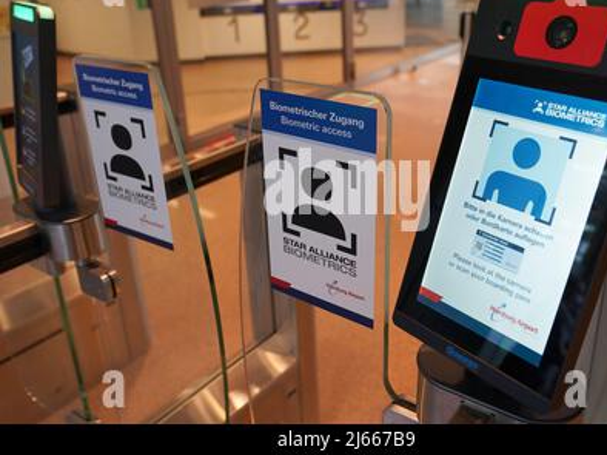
<question>wondering how long the black kiosk housing @ x=37, y=110 is
I need it in metres.</question>
<answer>About 0.270 meters.</answer>
<question>Find the distance between the black kiosk housing @ x=37, y=110 and the camera. I need it in metres.</question>
<answer>About 1.189 meters.</answer>
